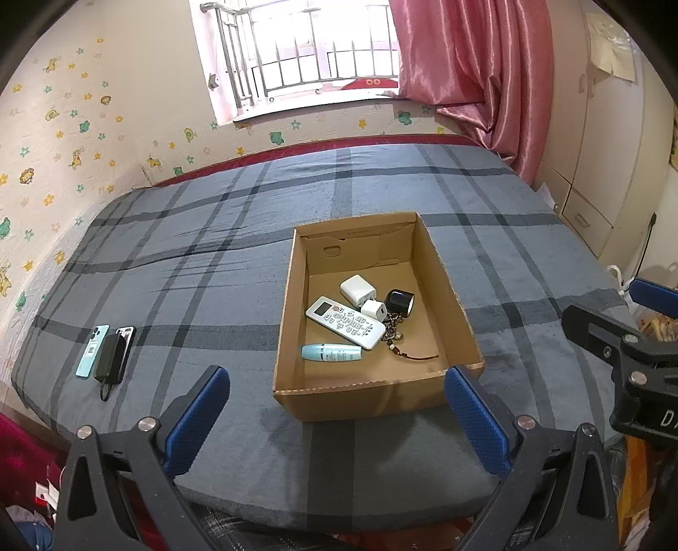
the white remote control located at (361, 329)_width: 2 inches
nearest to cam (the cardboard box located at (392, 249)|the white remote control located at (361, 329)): the white remote control
